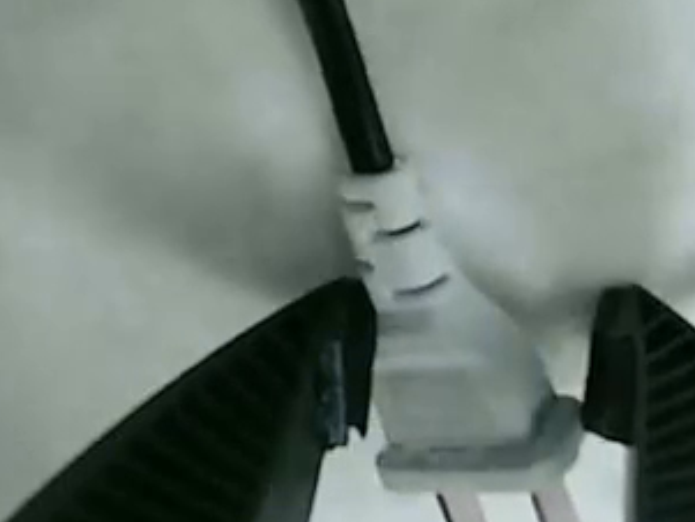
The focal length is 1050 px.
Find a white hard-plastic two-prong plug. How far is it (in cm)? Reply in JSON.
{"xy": [474, 419], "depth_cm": 12.2}
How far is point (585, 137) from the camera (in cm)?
10.7
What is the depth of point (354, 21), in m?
0.102
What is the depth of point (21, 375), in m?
0.129
